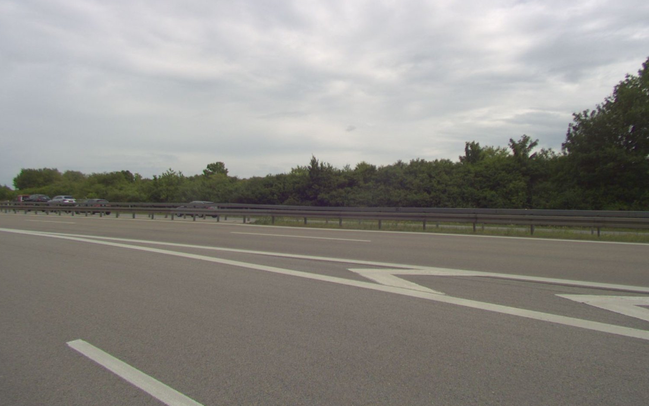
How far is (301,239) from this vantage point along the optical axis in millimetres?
14164

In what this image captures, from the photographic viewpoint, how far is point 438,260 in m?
9.43

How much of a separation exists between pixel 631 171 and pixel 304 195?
27907mm

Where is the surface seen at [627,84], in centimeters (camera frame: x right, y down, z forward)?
(2312, -882, 3279)

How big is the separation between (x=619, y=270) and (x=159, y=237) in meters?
13.6

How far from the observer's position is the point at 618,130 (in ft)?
97.5

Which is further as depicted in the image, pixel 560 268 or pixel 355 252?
pixel 355 252

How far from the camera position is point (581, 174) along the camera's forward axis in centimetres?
3129

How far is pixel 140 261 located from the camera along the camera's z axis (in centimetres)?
948

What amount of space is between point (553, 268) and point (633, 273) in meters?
1.23

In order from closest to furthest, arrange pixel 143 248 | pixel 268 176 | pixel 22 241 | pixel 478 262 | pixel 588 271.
pixel 588 271 → pixel 478 262 → pixel 143 248 → pixel 22 241 → pixel 268 176

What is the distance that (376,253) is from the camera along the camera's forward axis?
34.9ft

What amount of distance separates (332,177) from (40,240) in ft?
106

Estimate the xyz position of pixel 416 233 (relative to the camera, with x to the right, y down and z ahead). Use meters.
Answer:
(3.53, 1.15, 16.66)

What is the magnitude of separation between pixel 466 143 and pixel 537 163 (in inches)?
255

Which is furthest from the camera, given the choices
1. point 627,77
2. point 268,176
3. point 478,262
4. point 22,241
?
point 268,176

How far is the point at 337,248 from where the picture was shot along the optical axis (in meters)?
11.8

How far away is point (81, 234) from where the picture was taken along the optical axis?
1712cm

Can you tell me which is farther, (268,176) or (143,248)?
(268,176)

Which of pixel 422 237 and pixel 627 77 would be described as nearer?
pixel 422 237

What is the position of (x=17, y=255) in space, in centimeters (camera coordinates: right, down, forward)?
(-783, 128, 1091)

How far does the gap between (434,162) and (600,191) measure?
13.4 meters

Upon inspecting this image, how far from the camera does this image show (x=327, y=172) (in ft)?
144
